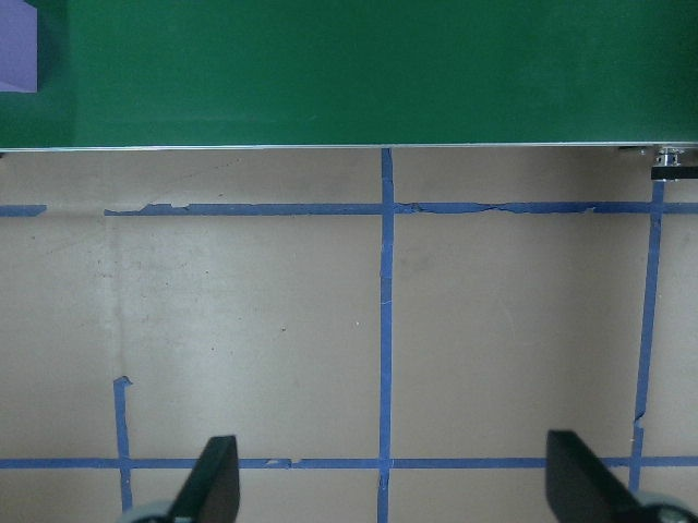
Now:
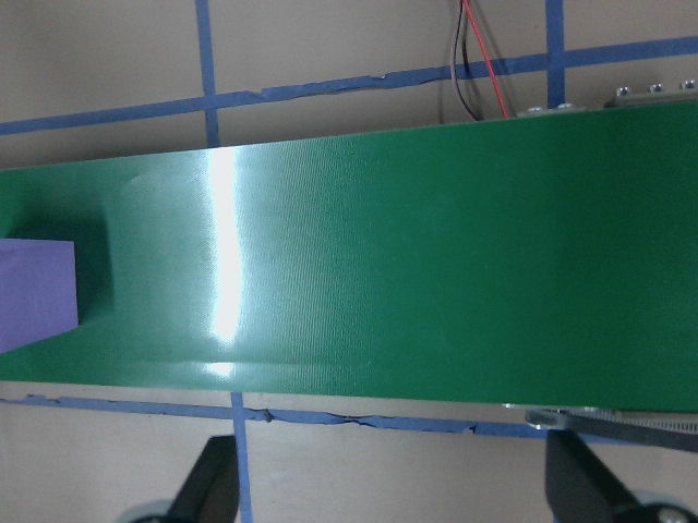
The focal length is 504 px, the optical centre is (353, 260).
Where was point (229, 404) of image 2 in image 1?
[380, 199]
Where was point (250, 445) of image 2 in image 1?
[397, 237]
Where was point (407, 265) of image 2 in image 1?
[608, 33]
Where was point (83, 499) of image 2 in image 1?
[205, 312]
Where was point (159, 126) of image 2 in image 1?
out of view
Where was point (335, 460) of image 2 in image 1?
[476, 245]
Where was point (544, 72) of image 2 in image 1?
out of view
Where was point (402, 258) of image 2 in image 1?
[605, 28]
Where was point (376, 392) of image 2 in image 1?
[577, 137]
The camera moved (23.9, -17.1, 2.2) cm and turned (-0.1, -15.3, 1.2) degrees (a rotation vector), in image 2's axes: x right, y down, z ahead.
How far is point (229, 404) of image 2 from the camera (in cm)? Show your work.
In image 1: (380, 199)
Lens distortion: small
With the camera's turn undone = (380, 199) rotated by (0.1, 15.3, -1.2) degrees = (519, 193)
Parallax in x = 519 - 229 = 290 px
Pixels from centre = 519 - 353 = 166 px
Depth = (focal length × move right - pixels from centre × move ahead) / parallax = (504 × 23.9 - 166 × 2.2) / 290 = (12045.6 - 365.2) / 290 = 11680.4 / 290 = 40.3 cm
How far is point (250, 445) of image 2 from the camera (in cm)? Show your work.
In image 1: (397, 237)
Lens distortion: small
With the camera's turn undone = (397, 237) rotated by (0.1, 15.3, -1.2) degrees = (539, 232)
Parallax in x = 539 - 250 = 289 px
Pixels from centre = 539 - 353 = 186 px
Depth = (focal length × move right - pixels from centre × move ahead) / parallax = (504 × 23.9 - 186 × 2.2) / 289 = (12045.6 - 409.2) / 289 = 11636.4 / 289 = 40.3 cm
